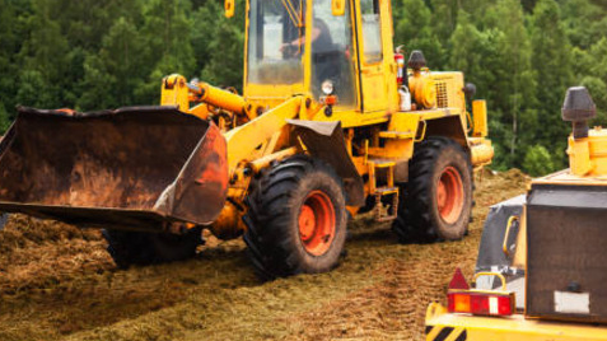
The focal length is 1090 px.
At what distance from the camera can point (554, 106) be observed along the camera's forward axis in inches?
1847

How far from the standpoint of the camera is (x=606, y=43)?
5085 centimetres

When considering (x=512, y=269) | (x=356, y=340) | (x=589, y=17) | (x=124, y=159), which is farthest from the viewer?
(x=589, y=17)

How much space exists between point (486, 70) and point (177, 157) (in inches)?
1484

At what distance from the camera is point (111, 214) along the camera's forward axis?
9018mm

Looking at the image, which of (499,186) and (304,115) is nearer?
(304,115)

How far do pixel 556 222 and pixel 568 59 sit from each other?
43.8m

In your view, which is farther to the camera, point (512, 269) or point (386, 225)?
point (386, 225)

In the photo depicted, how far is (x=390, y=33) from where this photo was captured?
11860mm

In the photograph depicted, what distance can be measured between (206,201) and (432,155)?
3680 mm

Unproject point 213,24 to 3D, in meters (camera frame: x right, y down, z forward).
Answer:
(-3.82, -6.16, 46.14)

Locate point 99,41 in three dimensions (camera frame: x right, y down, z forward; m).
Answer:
(-8.38, -5.34, 45.35)

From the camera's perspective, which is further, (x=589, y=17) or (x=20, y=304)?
(x=589, y=17)

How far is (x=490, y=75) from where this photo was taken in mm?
45836

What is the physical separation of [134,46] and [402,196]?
104ft

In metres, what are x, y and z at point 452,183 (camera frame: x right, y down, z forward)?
(1.72, 0.16, 12.52)

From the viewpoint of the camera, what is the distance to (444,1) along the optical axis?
50.1m

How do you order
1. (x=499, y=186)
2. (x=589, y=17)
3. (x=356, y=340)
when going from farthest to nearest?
(x=589, y=17)
(x=499, y=186)
(x=356, y=340)

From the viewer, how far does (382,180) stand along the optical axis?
11.8m

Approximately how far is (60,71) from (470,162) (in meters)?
32.8

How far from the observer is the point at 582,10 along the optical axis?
5998 cm

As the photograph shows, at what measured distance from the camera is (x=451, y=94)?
1284cm

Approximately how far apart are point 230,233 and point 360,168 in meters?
1.94
